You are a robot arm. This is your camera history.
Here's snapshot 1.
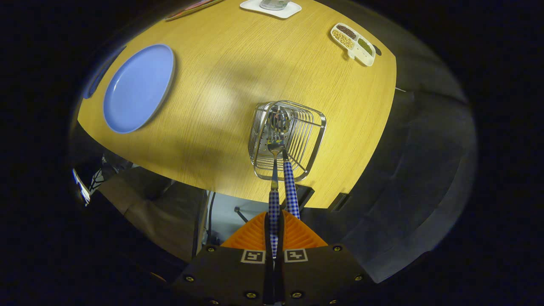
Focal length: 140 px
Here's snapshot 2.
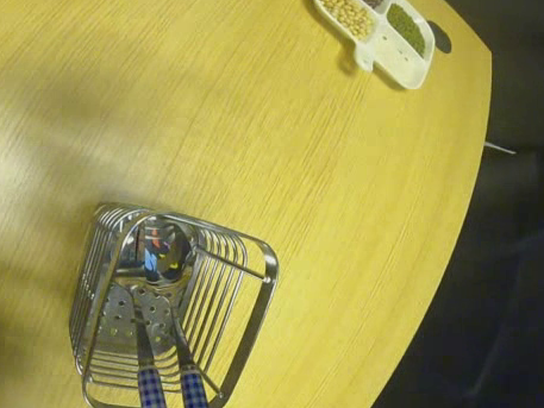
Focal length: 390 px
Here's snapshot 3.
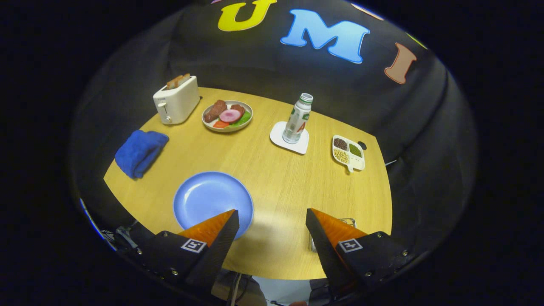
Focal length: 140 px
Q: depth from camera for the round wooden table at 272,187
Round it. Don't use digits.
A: Thirty-seven centimetres
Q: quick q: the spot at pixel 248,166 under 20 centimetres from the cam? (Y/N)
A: N
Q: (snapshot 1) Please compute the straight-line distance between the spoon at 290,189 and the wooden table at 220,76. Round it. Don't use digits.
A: Twenty-two centimetres
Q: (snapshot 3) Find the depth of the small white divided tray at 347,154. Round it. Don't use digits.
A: Forty-seven centimetres
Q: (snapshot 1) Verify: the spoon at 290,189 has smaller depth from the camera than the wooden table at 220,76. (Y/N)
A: Y
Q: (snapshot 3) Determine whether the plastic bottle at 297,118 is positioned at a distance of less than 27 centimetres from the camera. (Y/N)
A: N
